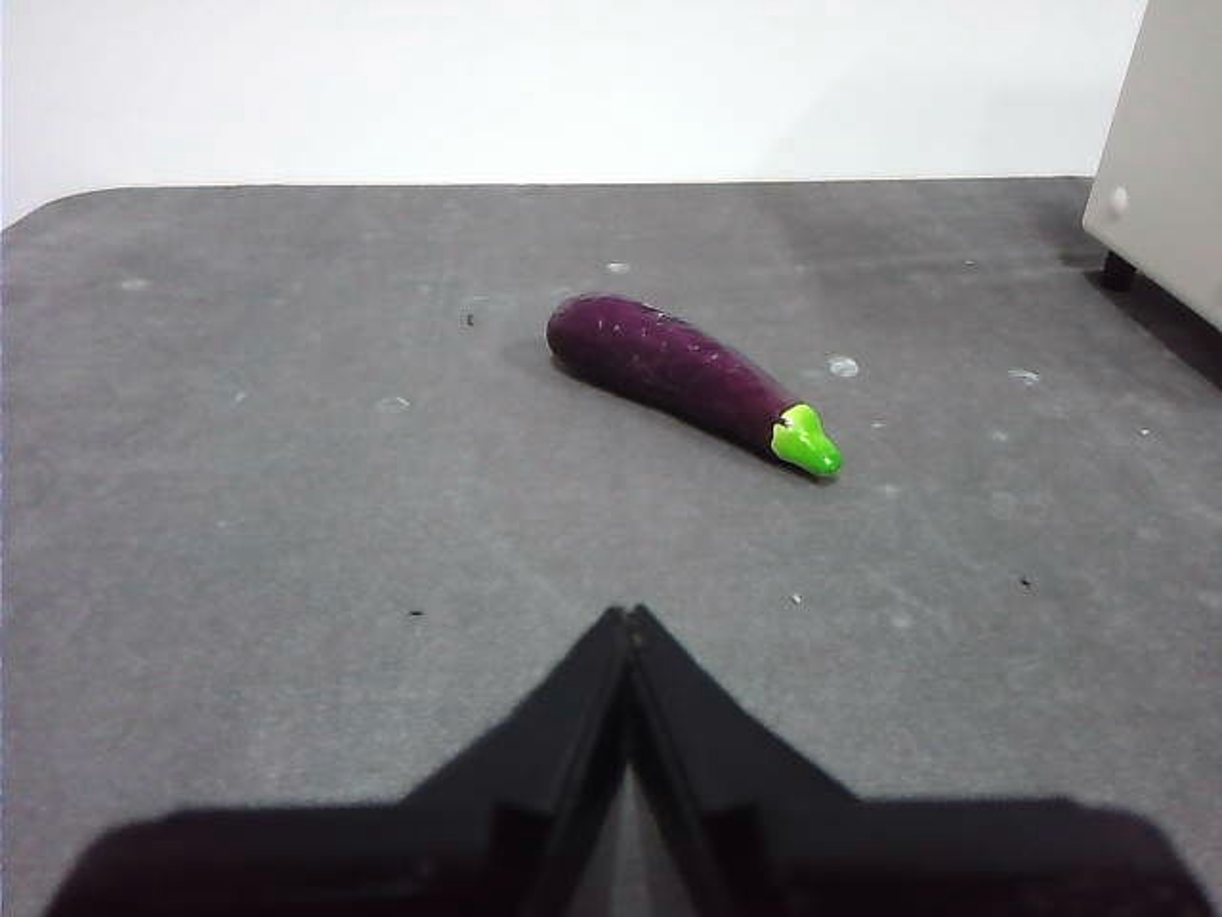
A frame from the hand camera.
The scene depth at the purple eggplant at (690, 377) is 39.4 cm.
The span of the purple eggplant at (690, 377) from edge to edge is 4.0 cm.
